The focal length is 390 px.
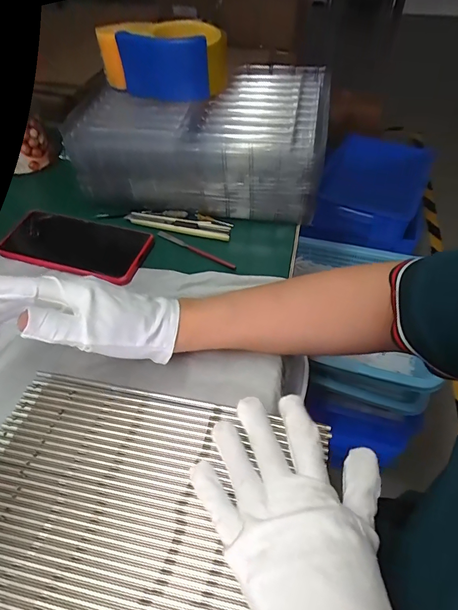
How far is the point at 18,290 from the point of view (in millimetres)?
271

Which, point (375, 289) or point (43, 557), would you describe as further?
point (375, 289)

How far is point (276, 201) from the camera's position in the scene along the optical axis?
1.452 ft

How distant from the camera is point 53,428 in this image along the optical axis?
31.0 centimetres

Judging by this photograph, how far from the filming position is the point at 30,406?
0.32 metres

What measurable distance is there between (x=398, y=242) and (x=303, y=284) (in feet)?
3.68

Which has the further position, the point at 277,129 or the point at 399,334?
the point at 277,129

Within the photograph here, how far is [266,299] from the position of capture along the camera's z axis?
33.7 cm

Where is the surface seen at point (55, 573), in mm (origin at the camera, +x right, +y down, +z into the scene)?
(-113, 176, 247)

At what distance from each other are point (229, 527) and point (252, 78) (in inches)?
18.84

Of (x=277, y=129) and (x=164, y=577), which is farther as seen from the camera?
(x=277, y=129)

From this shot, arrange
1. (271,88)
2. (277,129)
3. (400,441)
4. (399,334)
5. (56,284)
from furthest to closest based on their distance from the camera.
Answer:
(400,441) → (271,88) → (277,129) → (399,334) → (56,284)

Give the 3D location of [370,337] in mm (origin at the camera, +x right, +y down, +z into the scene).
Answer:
(117, 27, 330)

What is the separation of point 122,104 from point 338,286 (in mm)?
327

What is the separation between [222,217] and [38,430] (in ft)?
0.97

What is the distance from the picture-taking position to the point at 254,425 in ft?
0.93

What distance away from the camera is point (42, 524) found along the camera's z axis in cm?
26.6

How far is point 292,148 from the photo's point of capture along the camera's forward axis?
1.316 feet

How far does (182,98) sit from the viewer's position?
44.1 cm

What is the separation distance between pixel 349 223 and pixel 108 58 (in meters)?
0.92

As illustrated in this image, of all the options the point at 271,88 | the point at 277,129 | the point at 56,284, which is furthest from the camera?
the point at 271,88

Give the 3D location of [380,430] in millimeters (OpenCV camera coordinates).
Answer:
(298, 248, 771)

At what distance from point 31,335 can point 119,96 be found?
13.42 inches
